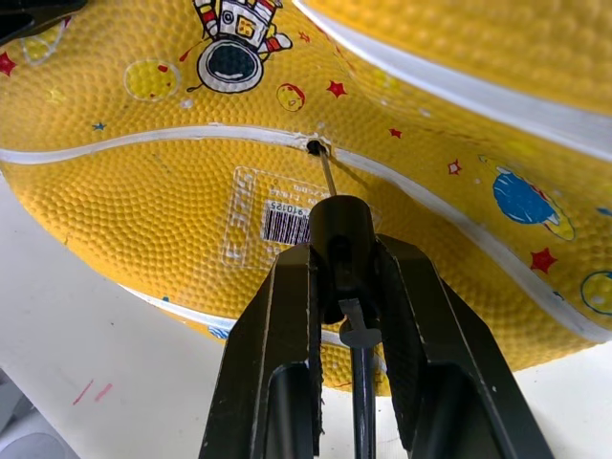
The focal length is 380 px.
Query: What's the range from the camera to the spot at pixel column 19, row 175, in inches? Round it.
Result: 4
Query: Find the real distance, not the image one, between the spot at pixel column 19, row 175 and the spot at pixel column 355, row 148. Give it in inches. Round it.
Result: 4
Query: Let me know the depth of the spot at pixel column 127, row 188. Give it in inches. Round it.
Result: 5
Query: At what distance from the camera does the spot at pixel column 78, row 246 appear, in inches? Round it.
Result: 5
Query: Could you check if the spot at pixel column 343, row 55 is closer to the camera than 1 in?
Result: Nope
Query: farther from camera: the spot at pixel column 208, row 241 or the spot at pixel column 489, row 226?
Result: spot at pixel column 208, row 241
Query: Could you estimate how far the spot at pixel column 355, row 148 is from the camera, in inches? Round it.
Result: 4
